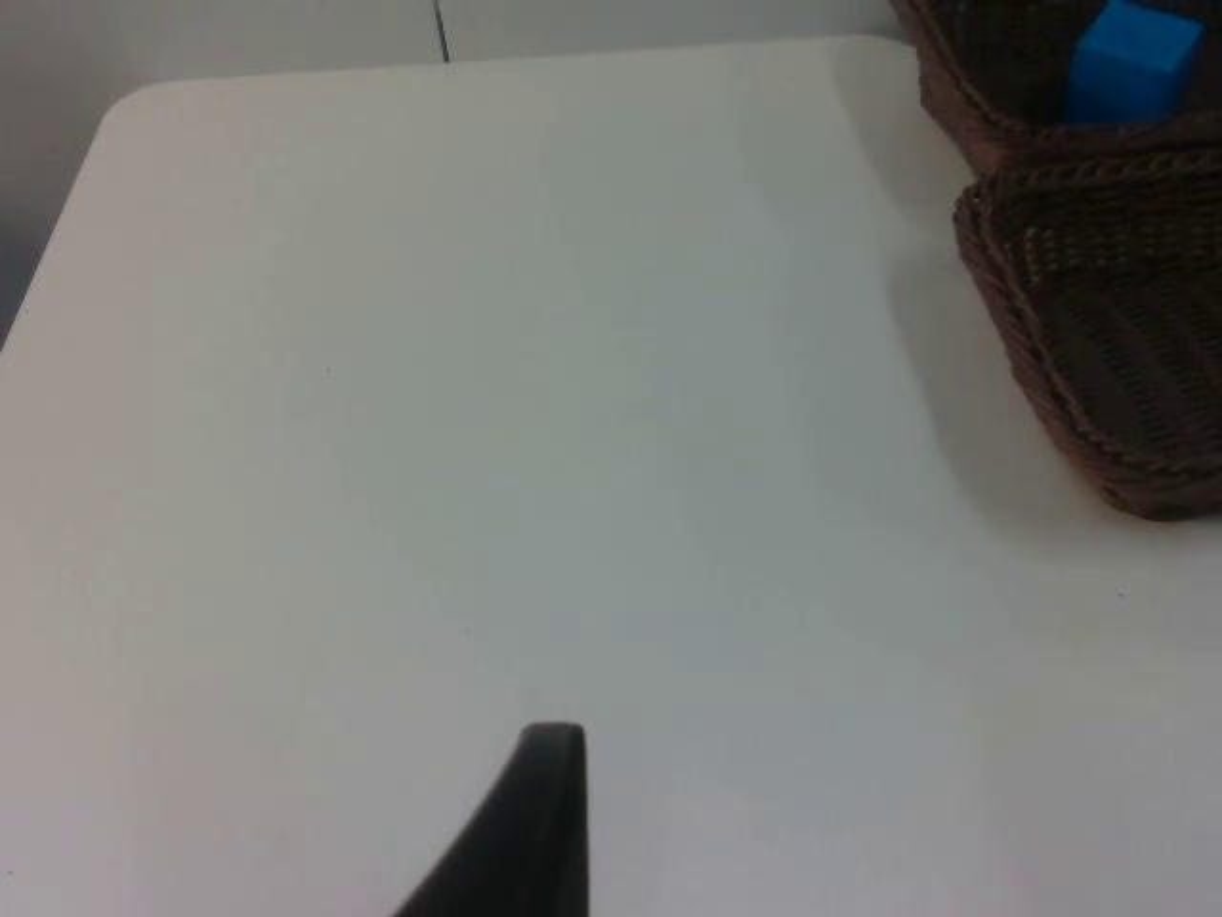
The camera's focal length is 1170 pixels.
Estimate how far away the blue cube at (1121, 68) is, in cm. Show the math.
Physical size ≈ 5.6 cm
Endpoints: (1073, 54), (1182, 87)
Apparent size = √((1182 − 1073)² + (87 − 54)²) = 114 px
Depth = focal length × physical size ÷ apparent size = 1170 × 5.6 ÷ 114 = 57.5 cm
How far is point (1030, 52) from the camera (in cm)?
69.4
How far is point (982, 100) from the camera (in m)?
0.57
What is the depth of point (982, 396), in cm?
54.3
